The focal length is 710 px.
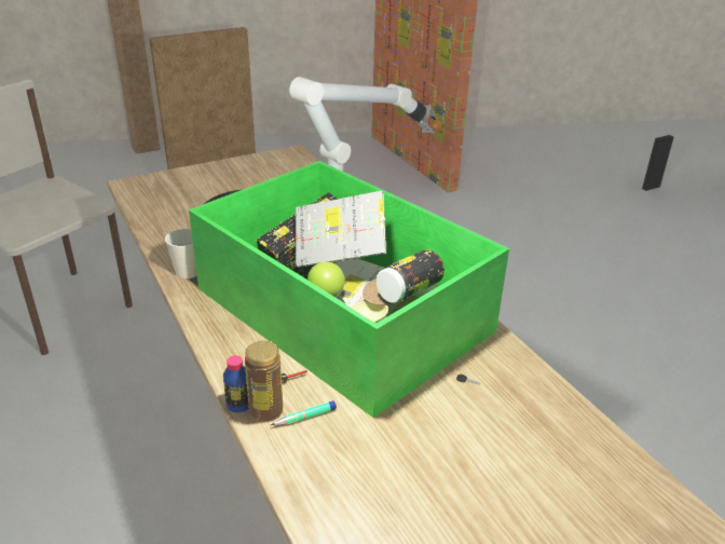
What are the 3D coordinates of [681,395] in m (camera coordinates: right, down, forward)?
(1.118, 0.433, 2.507)

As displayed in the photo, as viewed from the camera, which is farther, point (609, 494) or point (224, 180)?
point (224, 180)

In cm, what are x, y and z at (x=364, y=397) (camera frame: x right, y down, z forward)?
(0.3, 24.4, 138.0)

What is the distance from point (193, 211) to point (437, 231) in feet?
1.828

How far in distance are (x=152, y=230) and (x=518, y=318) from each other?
5.028 ft

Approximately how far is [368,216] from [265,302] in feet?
0.941

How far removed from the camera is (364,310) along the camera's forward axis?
1514mm

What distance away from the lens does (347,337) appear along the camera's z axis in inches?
52.78

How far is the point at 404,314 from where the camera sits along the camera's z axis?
1309 millimetres

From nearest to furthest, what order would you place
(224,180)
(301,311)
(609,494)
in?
1. (609,494)
2. (301,311)
3. (224,180)

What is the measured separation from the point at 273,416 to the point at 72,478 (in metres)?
1.103

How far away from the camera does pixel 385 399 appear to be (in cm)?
139.0

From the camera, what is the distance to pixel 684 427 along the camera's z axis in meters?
2.376

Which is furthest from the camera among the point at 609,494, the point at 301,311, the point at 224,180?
the point at 224,180

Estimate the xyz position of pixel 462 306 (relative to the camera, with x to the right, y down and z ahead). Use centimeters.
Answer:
(20.4, 7.0, 145.6)

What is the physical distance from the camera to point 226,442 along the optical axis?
2276 mm

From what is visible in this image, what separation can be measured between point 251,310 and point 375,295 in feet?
0.938

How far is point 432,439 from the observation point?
1340mm

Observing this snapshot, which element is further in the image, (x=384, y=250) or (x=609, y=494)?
(x=384, y=250)

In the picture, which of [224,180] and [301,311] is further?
[224,180]

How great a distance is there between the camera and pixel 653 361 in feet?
8.727

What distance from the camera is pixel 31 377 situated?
2510mm

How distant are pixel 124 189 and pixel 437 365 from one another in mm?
1210
